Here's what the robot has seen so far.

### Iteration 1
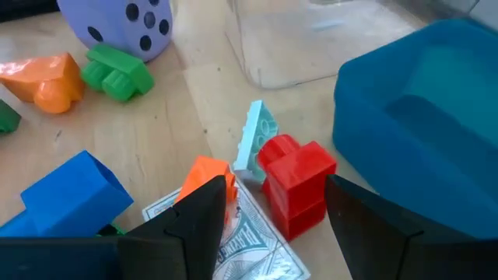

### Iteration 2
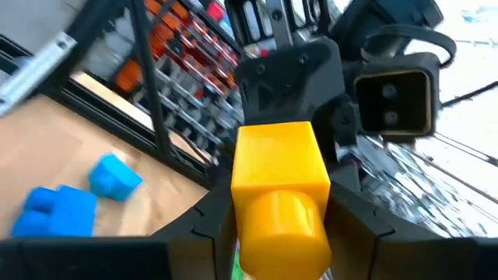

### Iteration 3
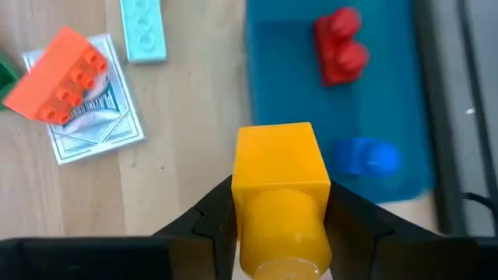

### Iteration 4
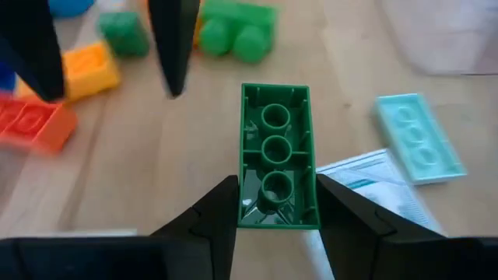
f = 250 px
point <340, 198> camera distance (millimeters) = 78
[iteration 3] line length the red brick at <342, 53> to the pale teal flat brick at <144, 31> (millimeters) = 171
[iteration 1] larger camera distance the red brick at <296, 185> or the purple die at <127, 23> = purple die
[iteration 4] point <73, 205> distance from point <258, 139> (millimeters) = 128
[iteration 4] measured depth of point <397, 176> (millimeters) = 141
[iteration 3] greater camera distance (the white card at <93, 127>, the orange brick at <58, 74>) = white card
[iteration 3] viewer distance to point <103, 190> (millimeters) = 211
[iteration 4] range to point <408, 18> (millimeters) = 239
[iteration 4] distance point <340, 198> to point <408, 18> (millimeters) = 245
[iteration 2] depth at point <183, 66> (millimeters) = 2079
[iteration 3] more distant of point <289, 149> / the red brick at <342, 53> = red brick at <342, 53>
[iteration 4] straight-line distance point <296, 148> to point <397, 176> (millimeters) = 69
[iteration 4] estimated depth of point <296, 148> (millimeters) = 115
